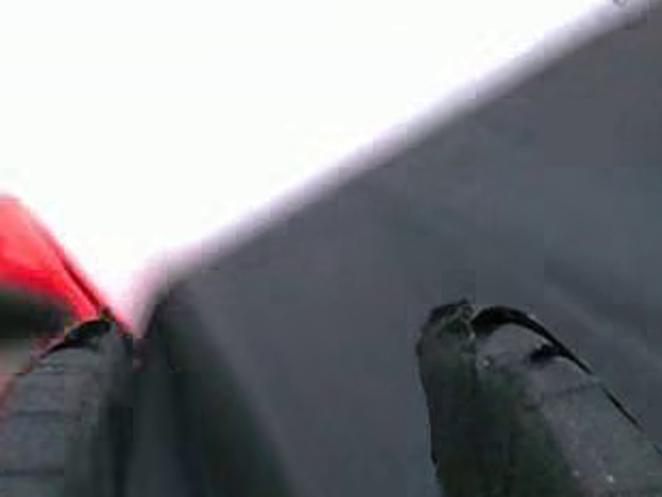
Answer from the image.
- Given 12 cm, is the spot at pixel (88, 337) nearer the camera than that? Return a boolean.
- true
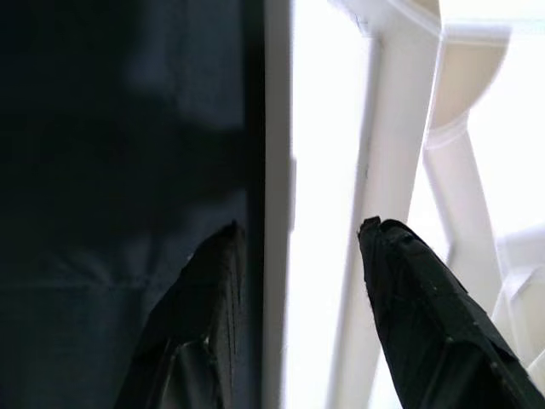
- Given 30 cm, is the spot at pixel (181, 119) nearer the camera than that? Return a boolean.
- true
